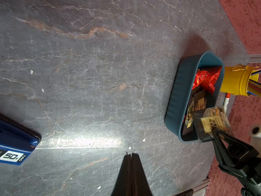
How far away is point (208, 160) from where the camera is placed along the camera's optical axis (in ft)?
2.059

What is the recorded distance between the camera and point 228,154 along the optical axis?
24.9 centimetres

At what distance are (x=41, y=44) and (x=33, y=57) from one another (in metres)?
0.022

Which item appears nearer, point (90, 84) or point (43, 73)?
point (43, 73)

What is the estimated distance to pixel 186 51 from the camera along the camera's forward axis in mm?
334

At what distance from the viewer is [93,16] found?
7.55 inches

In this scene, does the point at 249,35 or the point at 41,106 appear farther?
the point at 249,35

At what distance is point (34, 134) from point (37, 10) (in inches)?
7.08

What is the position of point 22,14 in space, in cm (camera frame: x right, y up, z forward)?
(-14.8, 10.7, 15.1)

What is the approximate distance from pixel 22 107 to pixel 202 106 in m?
0.431

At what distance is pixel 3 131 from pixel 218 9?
0.612 metres

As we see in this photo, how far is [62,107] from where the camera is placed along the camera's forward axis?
199 mm

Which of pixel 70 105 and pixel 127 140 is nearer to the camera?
pixel 70 105

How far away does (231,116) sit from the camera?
675 millimetres

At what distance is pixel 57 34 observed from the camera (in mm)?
173

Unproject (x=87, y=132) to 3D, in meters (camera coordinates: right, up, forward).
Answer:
(-0.090, -0.067, 0.233)

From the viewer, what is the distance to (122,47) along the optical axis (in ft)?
0.758
